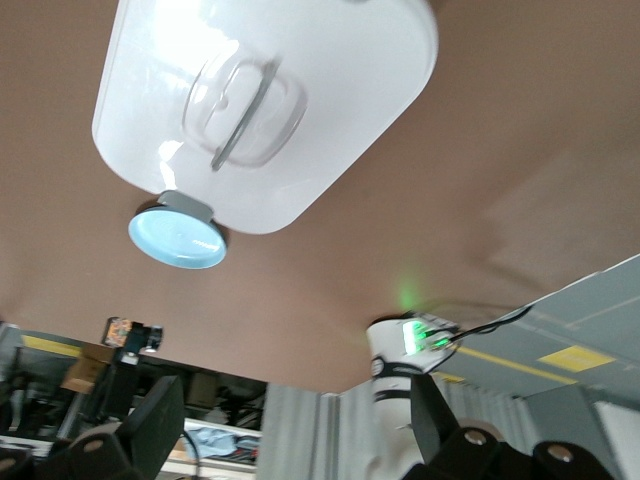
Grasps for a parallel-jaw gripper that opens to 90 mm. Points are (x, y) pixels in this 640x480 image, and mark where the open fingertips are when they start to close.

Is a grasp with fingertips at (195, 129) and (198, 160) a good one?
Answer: No

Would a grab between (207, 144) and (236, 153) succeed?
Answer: Yes

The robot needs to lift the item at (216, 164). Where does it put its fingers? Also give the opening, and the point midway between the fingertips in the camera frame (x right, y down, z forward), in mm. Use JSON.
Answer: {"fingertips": [[209, 141], [236, 158]], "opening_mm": 31, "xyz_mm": [-101, -93, 393]}

